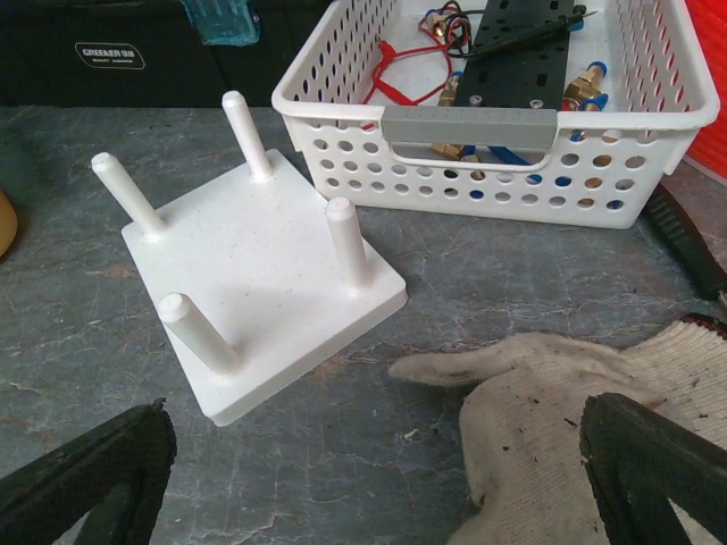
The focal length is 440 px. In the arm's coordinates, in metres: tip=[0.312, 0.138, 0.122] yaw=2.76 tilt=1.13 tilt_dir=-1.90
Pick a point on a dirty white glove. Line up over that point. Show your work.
Dirty white glove: pixel (539, 377)
Spot straight below the gripper: (396, 512)
Gap right in the image ≈ 0.061 m
Gap up in the image ≈ 0.043 m
Image right, in the arm's axes = (cos(yaw), sin(yaw)) = (cos(2.76), sin(2.76)) = (-0.928, 0.372)
Image up, in the arm's axes = (-sin(yaw), cos(yaw)) = (-0.372, -0.928)
Move = gap right * image right + gap up * image up = 0.061 * (-0.928, 0.372) + 0.043 * (-0.372, -0.928) = (-0.073, -0.017) m
New position = tip + move = (0.312, 0.138) + (-0.073, -0.017) = (0.239, 0.121) m
Length of the move = sqrt((-0.073)^2 + (-0.017)^2) = 0.075 m
Already lined up (within 0.02 m)? 0.075 >= 0.02, so no
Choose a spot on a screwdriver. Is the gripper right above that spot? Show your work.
Screwdriver: pixel (563, 23)
Spot straight below the gripper: (396, 512)
Gap right in the image ≈ 0.140 m
Gap up in the image ≈ 0.315 m
Image right, in the arm's axes = (cos(yaw), sin(yaw)) = (cos(2.76), sin(2.76)) = (-0.928, 0.372)
Image up, in the arm's axes = (-sin(yaw), cos(yaw)) = (-0.372, -0.928)
Move = gap right * image right + gap up * image up = 0.140 * (-0.928, 0.372) + 0.315 * (-0.372, -0.928) = (-0.247, -0.240) m
New position = tip + move = (0.312, 0.138) + (-0.247, -0.240) = (0.065, -0.102) m
Length of the move = sqrt((-0.247)^2 + (-0.240)^2) = 0.344 m
Lined up (within 0.02 m)? 0.344 >= 0.02, so no
